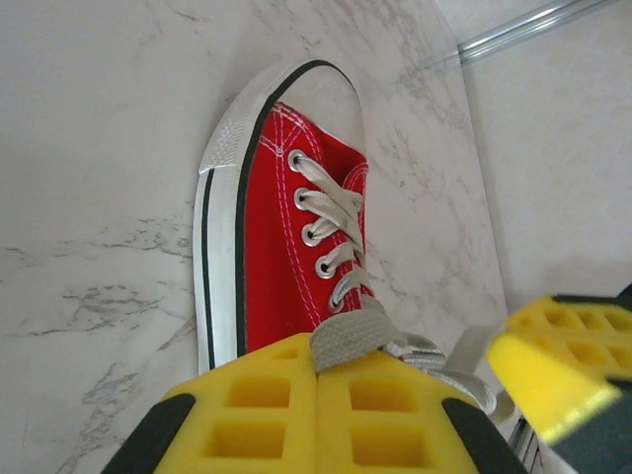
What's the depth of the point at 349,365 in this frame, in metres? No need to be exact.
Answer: The point at 349,365 sits about 0.07 metres away.
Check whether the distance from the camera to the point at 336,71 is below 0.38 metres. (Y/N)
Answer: Y
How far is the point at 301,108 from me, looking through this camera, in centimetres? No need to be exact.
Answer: 17 centimetres from the camera.
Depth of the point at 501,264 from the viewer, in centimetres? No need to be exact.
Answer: Its depth is about 73 centimetres.
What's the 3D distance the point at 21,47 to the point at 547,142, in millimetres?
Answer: They're about 791 millimetres apart.
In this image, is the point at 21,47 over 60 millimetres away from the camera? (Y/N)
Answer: Y
